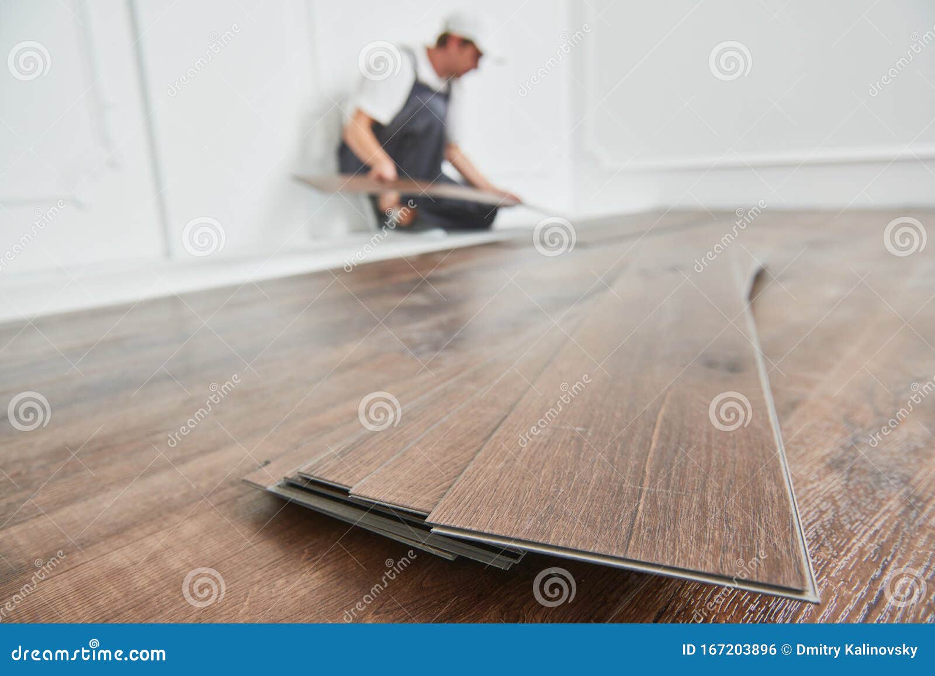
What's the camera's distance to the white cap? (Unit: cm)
360 cm
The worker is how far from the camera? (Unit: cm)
357 cm
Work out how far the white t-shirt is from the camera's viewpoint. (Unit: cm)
355 cm
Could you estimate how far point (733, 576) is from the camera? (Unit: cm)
126 cm
